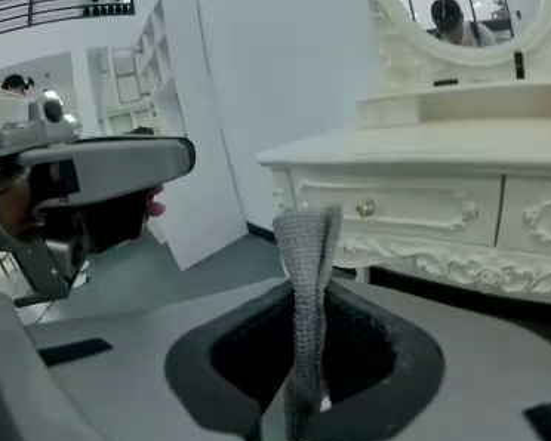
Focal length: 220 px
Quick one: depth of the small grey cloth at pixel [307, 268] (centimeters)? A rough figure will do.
It's about 11 cm away.
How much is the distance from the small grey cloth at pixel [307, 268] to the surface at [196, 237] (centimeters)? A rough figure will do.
I'd say 155 cm.
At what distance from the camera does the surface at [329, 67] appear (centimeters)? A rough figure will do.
Estimated at 68 cm.
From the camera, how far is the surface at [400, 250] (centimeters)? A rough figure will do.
About 36 cm from the camera.
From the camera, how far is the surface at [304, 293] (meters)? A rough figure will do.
Roughly 0.11 m.
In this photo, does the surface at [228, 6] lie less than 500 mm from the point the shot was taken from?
no
